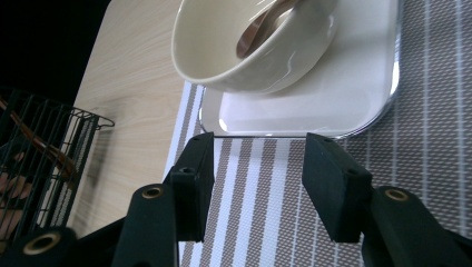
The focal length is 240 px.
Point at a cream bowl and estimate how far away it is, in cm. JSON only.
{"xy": [214, 20], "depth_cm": 19.7}
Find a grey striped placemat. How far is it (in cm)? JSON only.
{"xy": [266, 231], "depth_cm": 16.4}
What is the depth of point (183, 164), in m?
0.08
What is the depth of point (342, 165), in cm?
7.4
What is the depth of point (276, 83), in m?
0.15
